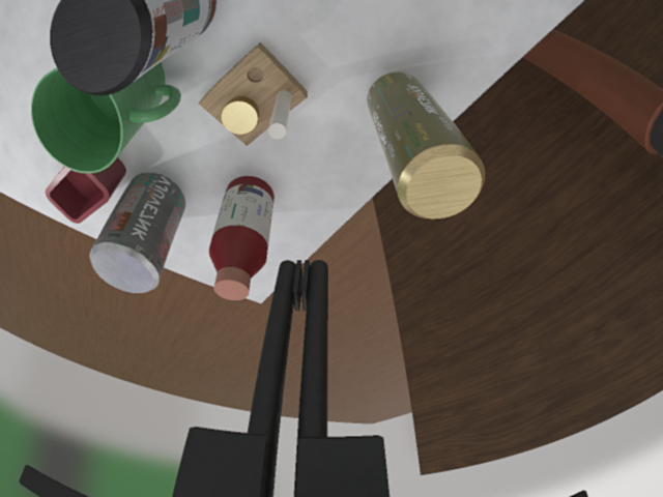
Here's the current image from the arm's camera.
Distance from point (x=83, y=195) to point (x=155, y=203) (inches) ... 5.3 inches
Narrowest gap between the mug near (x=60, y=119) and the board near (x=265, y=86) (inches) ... 0.8 inches
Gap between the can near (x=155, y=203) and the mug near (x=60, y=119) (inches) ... 2.3 inches
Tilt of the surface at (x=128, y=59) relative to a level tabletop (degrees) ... 0°
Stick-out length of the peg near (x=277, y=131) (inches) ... 2.5 inches
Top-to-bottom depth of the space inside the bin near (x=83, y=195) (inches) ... 1.5 inches
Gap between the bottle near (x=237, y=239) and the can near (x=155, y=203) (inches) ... 1.8 inches
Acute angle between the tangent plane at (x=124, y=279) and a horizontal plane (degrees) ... 0°
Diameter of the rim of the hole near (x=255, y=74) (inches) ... 0.5 inches
